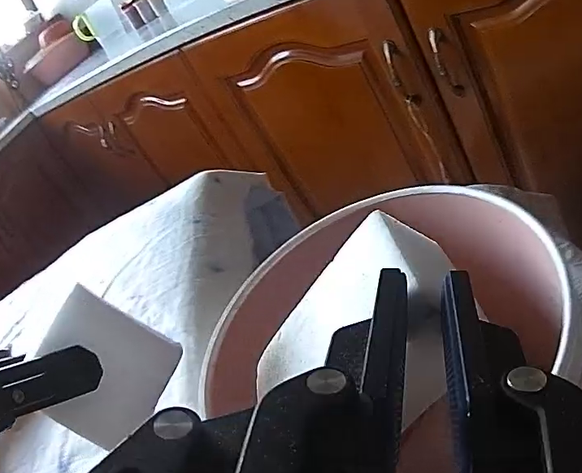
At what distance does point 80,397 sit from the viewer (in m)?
0.182

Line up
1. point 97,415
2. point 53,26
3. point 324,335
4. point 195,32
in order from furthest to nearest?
point 53,26 > point 195,32 > point 97,415 > point 324,335

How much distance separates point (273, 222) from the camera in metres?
0.586

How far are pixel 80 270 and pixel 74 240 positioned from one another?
1.189 meters

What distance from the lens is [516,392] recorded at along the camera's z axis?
7.4 centimetres

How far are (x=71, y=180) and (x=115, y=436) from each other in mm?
1567

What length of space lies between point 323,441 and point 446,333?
38 millimetres

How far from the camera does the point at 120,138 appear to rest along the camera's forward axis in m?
1.247

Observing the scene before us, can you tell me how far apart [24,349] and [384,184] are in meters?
0.644

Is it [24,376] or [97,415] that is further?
[97,415]

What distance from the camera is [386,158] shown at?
822 mm

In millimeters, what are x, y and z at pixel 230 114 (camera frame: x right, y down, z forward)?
(-121, -228, 942)

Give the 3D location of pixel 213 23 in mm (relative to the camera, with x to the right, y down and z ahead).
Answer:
(-143, -345, 781)

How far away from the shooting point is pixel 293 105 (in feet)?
2.744

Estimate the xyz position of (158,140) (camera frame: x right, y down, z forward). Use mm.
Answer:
(-320, -215, 1151)

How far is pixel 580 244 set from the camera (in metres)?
0.754

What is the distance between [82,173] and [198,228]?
1.263 metres

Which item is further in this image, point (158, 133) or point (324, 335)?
point (158, 133)

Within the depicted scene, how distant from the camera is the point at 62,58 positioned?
5.862 ft

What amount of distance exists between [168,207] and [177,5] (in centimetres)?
91.6

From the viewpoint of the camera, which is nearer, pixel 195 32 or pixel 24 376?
pixel 24 376

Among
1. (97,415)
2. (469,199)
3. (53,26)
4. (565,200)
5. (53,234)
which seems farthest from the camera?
(53,26)

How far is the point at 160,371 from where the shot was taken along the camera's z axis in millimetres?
209
